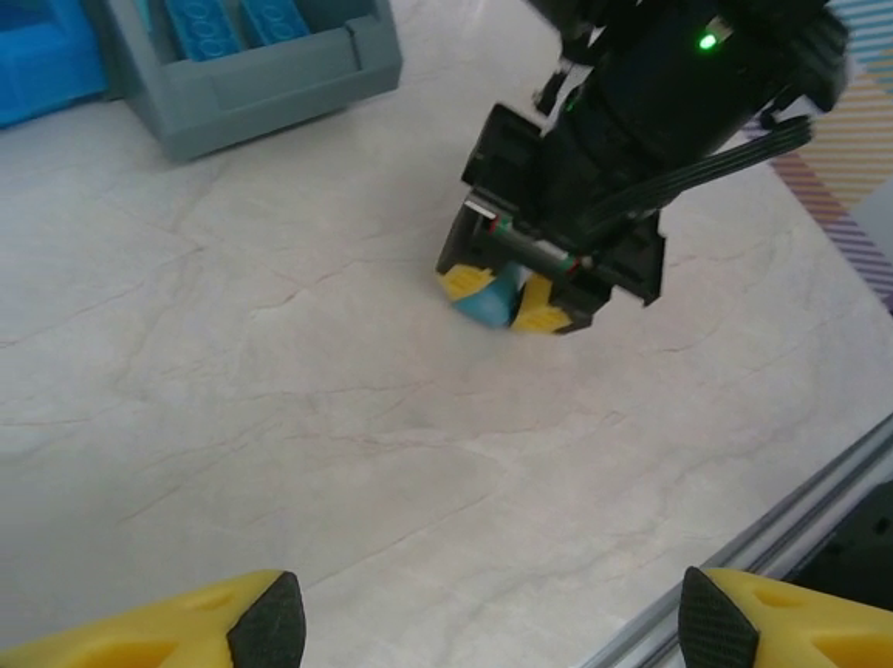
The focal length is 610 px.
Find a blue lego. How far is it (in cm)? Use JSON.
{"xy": [287, 23], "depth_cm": 39.0}
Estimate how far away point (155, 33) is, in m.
0.354
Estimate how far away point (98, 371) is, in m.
0.279
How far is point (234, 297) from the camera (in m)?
0.318
